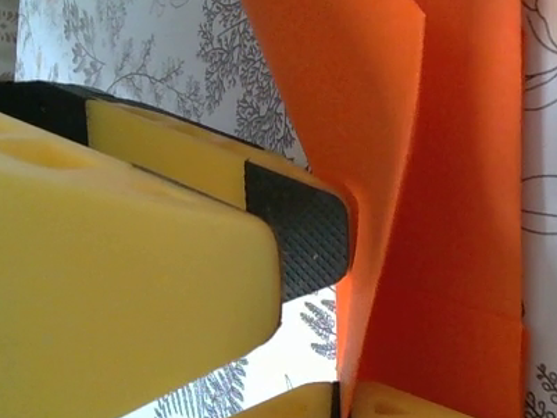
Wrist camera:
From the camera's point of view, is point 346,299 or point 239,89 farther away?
point 239,89

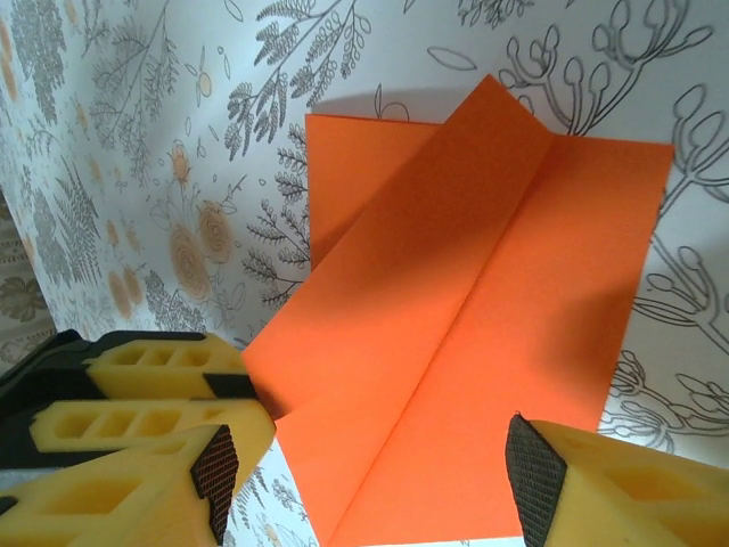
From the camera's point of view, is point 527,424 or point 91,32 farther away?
point 91,32

